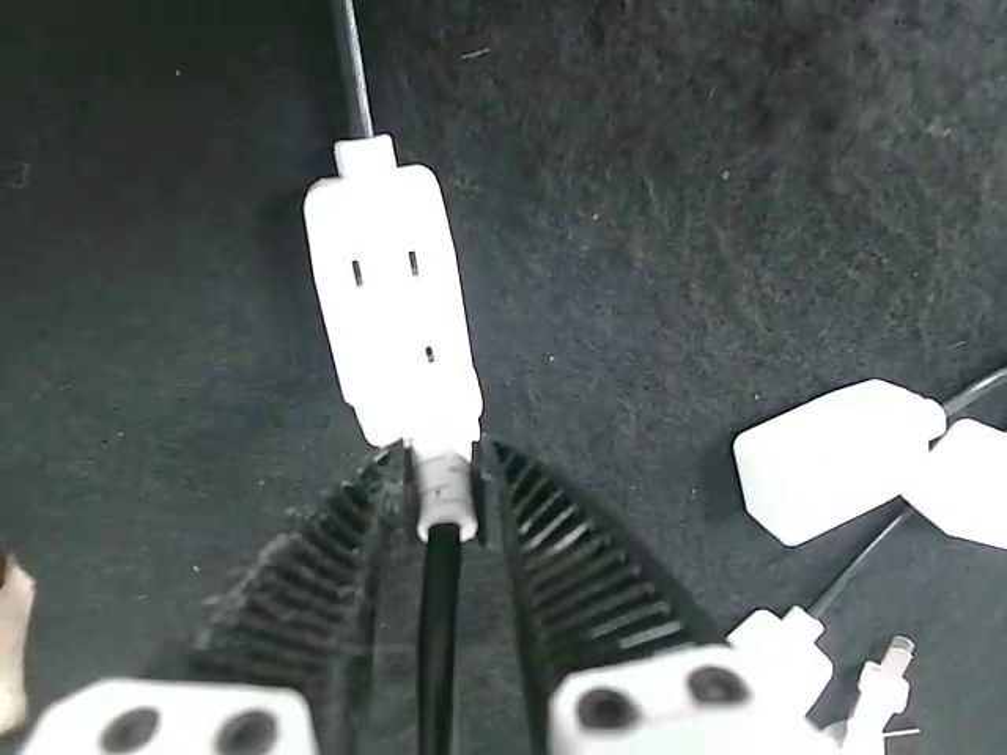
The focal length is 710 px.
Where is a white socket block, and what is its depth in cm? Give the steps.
Position in the image: (820, 464)
Endpoints: (745, 500), (942, 409)
Apparent size = √((942 - 745)² + (500 - 409)²) = 217 px
Physical size ≈ 6.0 cm
Depth = focal length × physical size / apparent size = 710 × 6.0 / 217 = 19.6 cm
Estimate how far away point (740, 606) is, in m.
0.230
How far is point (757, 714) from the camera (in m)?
0.073
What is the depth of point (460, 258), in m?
0.170
